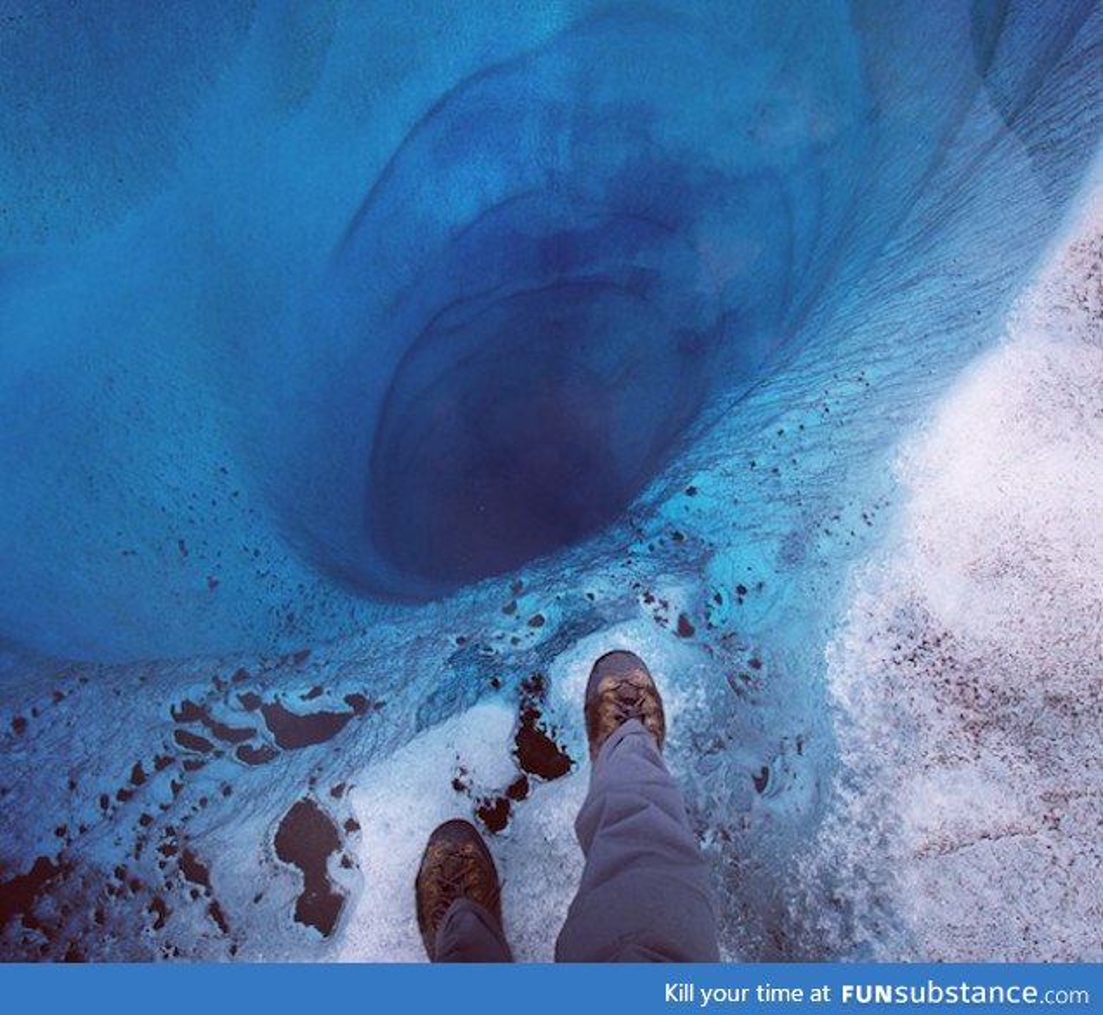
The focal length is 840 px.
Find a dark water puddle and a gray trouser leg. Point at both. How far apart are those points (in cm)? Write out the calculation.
Dark water puddle: at (311, 859), depth ≈ 125.4 cm
Gray trouser leg: at (637, 864), depth ≈ 100.7 cm
Difference in the image plane ≈ 47.0 cm
Depth difference = 125.4 − 100.7 = 24.7 cm
Total distance = √(difference in the image plane² + depth difference²) = √(47.0² + 24.7²) = 53.1 cm
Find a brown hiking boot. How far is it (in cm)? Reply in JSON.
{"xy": [453, 877], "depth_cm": 117.2}
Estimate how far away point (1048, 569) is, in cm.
119.4
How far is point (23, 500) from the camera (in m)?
1.644
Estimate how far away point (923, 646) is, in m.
1.198
